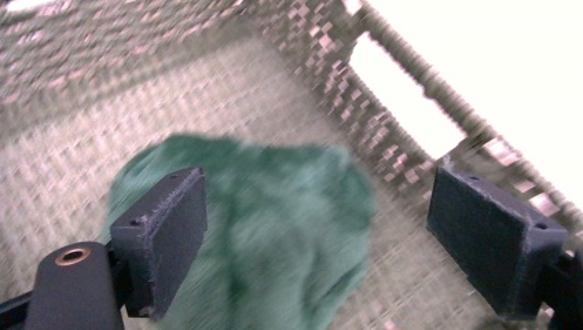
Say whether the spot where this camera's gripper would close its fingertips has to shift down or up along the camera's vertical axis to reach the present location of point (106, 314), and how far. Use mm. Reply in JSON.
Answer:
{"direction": "down", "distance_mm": 17}

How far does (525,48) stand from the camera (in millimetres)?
307

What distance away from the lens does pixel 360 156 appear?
23.8 cm

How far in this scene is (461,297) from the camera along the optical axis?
20.5 cm

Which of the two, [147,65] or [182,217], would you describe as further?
[147,65]

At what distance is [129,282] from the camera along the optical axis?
0.067 m

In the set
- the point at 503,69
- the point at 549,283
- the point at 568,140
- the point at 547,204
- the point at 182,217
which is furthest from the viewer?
the point at 503,69

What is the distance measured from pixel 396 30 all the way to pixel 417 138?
0.064 meters

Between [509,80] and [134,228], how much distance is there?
347 mm

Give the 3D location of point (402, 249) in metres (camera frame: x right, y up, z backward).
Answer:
(0.080, -0.061, -0.216)

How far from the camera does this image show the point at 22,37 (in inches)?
8.43

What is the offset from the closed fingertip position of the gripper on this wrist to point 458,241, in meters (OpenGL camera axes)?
(0.038, -0.014, 0.029)

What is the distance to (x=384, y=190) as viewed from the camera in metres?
0.231

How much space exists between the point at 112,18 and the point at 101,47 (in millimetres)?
28

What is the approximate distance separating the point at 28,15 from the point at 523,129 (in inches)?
15.85

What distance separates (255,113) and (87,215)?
0.147 m

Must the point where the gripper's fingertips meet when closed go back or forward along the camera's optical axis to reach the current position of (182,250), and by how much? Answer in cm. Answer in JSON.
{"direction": "back", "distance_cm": 3.0}

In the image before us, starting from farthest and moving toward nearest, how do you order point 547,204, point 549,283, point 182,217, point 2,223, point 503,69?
point 503,69 > point 2,223 > point 547,204 > point 182,217 > point 549,283

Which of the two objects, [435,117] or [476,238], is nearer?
[476,238]

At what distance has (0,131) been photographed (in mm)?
235

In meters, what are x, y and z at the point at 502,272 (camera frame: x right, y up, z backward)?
(0.050, -0.025, -0.070)

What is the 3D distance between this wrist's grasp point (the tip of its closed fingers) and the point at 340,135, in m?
0.140

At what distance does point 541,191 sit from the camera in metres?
0.122

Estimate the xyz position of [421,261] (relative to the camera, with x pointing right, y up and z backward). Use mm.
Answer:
(93, -69, -213)

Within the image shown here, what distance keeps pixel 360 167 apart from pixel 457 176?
0.501 ft

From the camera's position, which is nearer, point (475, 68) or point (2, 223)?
point (2, 223)

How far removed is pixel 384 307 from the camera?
201 mm
